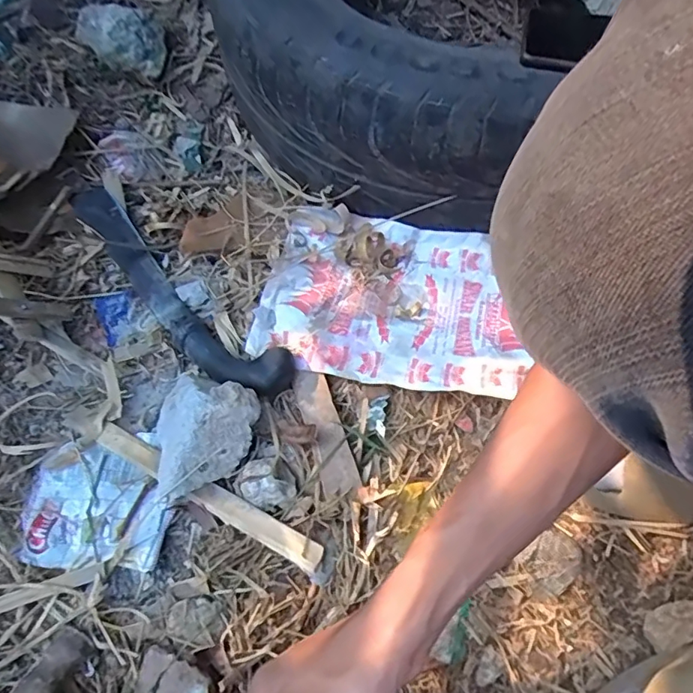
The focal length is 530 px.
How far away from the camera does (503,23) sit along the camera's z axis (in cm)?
79.7

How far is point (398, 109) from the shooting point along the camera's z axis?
1.524ft

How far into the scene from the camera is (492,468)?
0.31 m

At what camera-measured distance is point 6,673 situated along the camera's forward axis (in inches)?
15.83

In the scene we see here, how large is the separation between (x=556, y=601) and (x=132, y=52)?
30.39 inches

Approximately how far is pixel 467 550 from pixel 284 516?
8.13 inches

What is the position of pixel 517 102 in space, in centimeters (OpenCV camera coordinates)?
(14.7, -21.1, 45.5)

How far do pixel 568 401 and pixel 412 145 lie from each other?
29.0cm

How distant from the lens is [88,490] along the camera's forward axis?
46.9cm

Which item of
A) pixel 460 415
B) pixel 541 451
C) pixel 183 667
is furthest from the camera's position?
pixel 460 415

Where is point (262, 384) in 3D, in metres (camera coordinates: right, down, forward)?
(-0.078, 0.035, 0.490)

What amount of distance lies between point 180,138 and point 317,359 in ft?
1.31

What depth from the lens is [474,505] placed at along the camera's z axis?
0.30m

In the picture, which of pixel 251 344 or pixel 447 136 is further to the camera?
pixel 251 344

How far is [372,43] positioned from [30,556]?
20.68 inches

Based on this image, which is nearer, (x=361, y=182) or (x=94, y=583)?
(x=94, y=583)

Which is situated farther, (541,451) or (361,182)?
(361,182)

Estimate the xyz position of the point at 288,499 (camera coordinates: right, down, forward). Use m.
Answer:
(-0.051, 0.134, 0.462)

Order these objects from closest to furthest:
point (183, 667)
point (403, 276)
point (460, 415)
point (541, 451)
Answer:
point (541, 451)
point (183, 667)
point (460, 415)
point (403, 276)

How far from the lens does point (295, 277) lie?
55.9 centimetres

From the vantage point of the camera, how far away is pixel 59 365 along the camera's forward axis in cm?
53.4

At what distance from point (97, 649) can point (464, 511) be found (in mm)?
311

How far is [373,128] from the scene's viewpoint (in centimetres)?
48.7
